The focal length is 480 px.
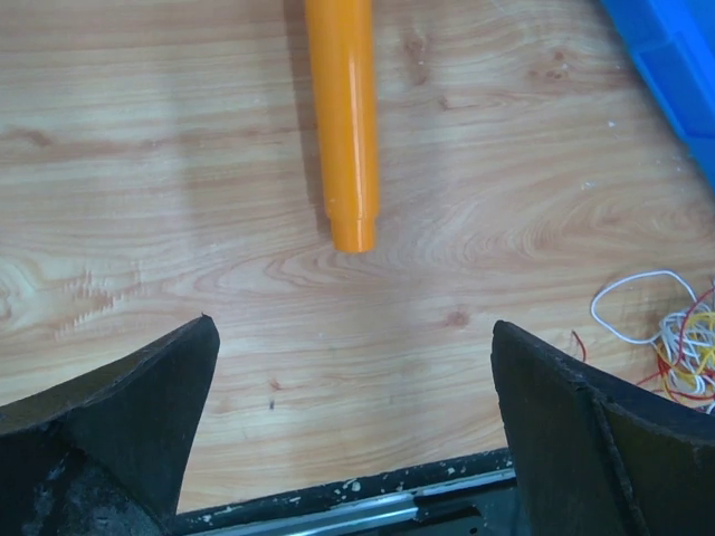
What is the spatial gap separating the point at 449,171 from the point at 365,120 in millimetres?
72

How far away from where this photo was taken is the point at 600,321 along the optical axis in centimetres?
35.6

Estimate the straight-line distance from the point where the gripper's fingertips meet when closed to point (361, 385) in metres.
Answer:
0.19

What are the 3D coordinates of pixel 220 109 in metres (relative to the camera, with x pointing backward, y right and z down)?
(-0.266, -0.076, -0.087)

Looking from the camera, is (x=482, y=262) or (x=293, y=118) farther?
(x=482, y=262)

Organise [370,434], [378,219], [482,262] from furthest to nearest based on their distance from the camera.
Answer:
[370,434] > [482,262] > [378,219]

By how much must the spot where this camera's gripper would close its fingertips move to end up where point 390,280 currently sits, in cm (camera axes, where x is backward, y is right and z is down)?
(-16.6, 2.3, -1.1)

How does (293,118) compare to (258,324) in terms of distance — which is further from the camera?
(258,324)

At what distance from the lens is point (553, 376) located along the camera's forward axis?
10.3 centimetres

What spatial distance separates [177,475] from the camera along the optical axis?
11.7 centimetres

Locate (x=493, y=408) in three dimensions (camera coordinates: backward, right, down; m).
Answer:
(-0.361, 0.102, 0.105)

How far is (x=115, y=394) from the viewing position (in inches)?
3.38

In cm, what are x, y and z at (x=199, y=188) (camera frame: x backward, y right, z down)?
(-27.6, -9.0, -4.6)

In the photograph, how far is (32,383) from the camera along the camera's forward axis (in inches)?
11.38

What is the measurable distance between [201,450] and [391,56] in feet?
0.91

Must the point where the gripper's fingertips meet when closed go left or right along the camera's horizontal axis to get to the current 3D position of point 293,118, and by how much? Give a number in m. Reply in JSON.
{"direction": "left", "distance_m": 0.035}

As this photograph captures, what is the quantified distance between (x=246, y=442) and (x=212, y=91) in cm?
22.6

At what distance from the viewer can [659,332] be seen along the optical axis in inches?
14.53

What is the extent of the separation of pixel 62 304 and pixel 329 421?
18.4cm

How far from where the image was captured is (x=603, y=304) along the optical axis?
353 millimetres

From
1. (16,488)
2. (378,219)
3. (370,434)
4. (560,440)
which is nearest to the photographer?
(16,488)

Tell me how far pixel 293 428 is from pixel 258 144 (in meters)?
0.19

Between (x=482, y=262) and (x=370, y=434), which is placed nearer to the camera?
(x=482, y=262)

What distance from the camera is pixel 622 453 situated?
77 millimetres

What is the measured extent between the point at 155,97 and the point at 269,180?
0.07m

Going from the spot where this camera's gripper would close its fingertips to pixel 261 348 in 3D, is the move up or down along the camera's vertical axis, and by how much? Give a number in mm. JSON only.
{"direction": "down", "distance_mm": 33}

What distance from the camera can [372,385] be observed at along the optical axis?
0.34 metres
